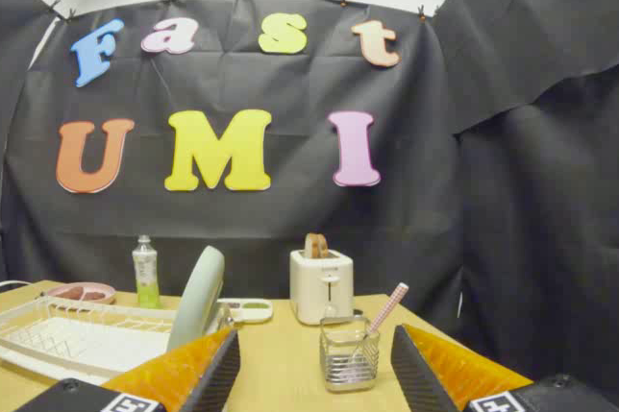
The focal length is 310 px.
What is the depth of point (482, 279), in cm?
97.9
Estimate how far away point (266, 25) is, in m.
1.02
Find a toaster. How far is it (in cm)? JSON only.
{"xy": [311, 292], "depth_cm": 62.4}
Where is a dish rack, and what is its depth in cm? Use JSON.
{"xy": [85, 340], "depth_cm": 35.8}
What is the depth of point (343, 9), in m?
1.10
